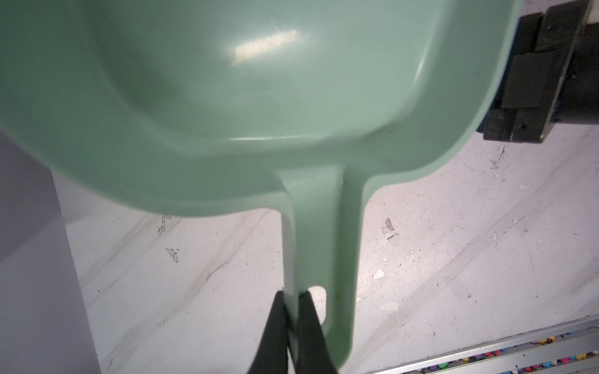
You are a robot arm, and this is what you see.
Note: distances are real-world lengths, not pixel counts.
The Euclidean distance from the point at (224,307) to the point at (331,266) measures 31.7 cm.
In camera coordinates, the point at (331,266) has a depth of 8.4 cm.
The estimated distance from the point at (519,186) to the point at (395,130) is 34.3 cm.
